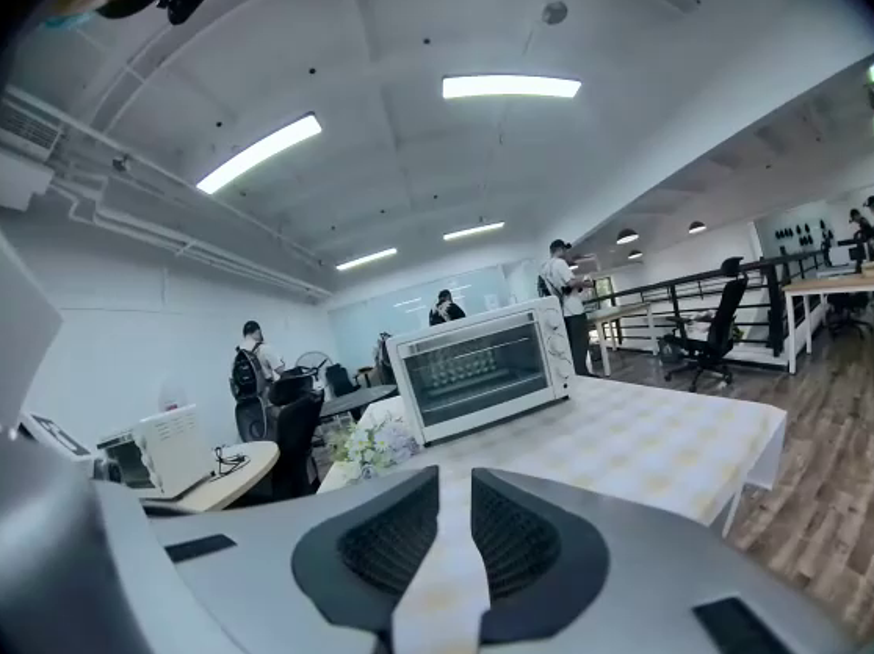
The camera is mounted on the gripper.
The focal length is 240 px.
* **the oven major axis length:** 438 mm
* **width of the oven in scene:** 264 mm
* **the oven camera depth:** 586 mm
